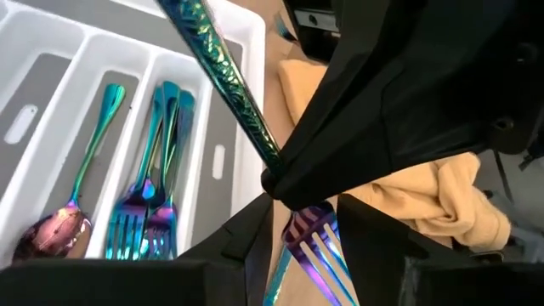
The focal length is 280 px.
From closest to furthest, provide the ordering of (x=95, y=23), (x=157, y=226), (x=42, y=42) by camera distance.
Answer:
1. (x=157, y=226)
2. (x=42, y=42)
3. (x=95, y=23)

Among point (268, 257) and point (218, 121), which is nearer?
point (268, 257)

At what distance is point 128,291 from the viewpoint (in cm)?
3.7

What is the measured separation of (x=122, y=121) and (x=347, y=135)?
272 millimetres

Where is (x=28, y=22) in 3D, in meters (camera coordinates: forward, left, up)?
(0.256, 0.231, 0.126)

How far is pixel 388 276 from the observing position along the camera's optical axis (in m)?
0.065

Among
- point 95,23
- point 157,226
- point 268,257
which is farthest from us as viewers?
point 95,23

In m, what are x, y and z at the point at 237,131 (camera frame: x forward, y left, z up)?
(0.333, 0.044, 0.030)

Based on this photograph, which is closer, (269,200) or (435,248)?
(435,248)

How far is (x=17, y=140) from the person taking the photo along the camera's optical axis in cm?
23.8

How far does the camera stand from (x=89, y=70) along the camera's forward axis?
0.276 m

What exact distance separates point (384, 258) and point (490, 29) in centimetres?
5.9

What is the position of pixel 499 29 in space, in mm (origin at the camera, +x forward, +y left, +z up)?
(61, -51, 29)

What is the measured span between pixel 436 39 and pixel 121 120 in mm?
290

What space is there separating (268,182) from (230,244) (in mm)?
27

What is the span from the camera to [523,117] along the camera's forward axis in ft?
0.238

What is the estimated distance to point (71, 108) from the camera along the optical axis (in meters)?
0.253

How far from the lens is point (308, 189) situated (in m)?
0.082

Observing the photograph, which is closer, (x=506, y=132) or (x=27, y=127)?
(x=506, y=132)

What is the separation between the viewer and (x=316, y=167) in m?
0.079

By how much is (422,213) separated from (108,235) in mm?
357

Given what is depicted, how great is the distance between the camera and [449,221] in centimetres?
36.5

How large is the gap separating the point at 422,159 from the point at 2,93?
0.339m
